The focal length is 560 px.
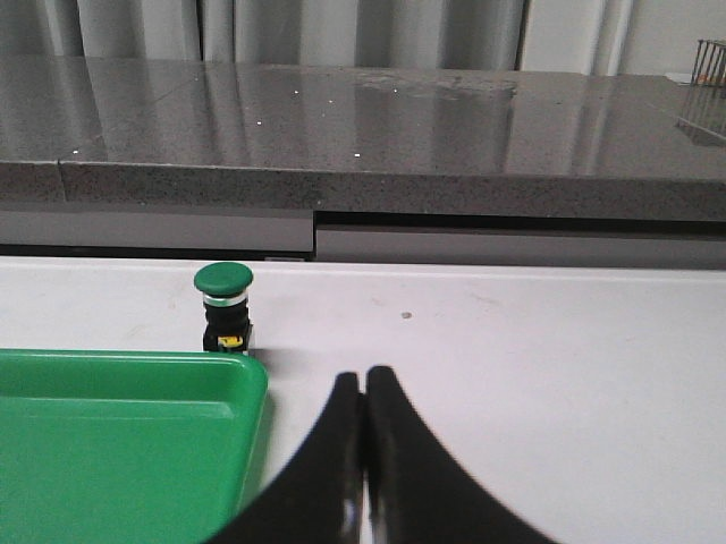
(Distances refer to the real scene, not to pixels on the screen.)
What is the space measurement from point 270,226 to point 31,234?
0.23 metres

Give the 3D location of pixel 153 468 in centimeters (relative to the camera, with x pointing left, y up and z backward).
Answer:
(11.9, -12.1, -32.6)

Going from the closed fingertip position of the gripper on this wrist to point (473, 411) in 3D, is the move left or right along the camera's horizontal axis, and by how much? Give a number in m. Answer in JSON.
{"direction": "right", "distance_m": 0.074}

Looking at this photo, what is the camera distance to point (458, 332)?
458 mm

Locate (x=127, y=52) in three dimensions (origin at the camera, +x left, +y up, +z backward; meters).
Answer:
(0.447, 0.398, -1.086)

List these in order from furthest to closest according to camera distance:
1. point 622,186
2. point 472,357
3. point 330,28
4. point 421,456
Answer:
point 330,28
point 622,186
point 472,357
point 421,456

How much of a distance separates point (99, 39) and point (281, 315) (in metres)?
0.85

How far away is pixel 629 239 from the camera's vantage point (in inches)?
21.94

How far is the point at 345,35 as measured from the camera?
3.461ft

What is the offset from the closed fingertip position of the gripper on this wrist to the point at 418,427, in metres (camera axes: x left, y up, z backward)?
(-0.006, 0.005, 0.029)

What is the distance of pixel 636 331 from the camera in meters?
0.47

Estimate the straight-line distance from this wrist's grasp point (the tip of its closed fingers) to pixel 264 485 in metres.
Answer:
0.23

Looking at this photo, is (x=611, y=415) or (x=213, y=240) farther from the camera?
(x=213, y=240)

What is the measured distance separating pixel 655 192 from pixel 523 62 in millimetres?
638

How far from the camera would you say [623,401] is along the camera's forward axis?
390mm

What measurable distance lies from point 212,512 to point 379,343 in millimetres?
182

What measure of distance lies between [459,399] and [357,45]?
841 millimetres

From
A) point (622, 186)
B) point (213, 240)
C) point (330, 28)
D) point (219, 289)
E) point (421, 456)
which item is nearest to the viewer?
point (421, 456)

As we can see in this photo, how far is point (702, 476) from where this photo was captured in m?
0.33

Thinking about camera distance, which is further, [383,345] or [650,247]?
[650,247]

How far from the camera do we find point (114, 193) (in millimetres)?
514

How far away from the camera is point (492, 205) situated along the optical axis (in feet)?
1.71

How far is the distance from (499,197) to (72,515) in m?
0.41

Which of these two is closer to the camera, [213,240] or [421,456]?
[421,456]

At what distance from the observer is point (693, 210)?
20.63 inches

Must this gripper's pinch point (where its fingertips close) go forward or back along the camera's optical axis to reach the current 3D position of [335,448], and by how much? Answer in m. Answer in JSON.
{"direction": "back", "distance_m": 0.034}

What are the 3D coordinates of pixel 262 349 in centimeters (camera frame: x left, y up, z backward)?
(7.4, -7.0, -42.8)
